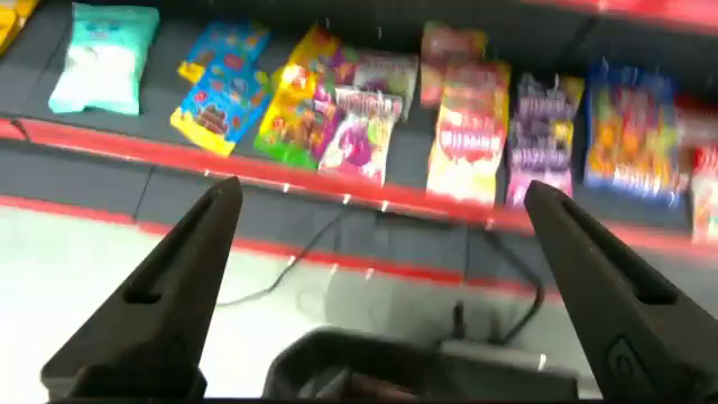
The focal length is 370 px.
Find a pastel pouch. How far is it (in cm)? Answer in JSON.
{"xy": [113, 28], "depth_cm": 61.5}
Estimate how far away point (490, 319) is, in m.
1.045
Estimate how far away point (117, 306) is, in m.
0.076
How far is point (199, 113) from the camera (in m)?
0.570
